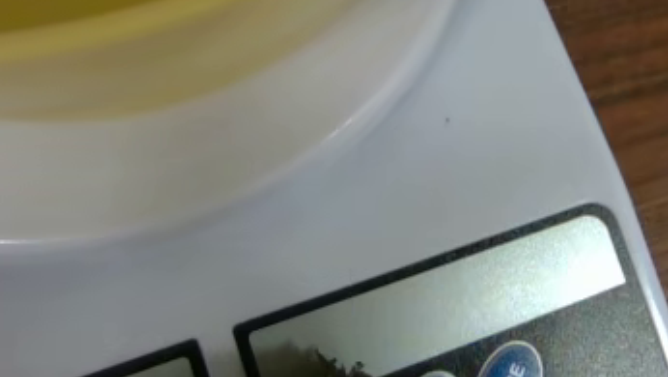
[INFO] nearest to cam (pixel 624,58|pixel 85,194): Pixel 85,194
[INFO] range to pixel 524,33: 0.116 m
[INFO] pixel 508,192 camera range: 0.108 m
[INFO] pixel 555,350 z-depth: 0.105 m
[INFO] pixel 624,58 distance from pixel 261,331: 0.104 m
